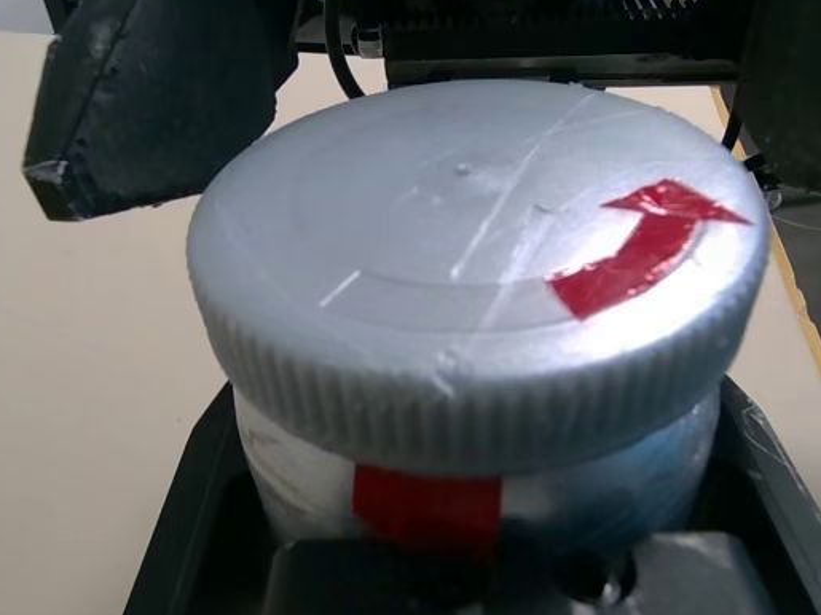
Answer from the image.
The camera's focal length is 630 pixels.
Using clock directions with 12 straight ahead, is the red arrow nearer 9 o'clock or 3 o'clock for someone in front of the camera facing it?
9 o'clock

If the grey cap located at (423, 289) were nudged slightly to the left from the camera's view, would the grey cap located at (423, 289) and the red arrow end up further apart or closer together?
further apart

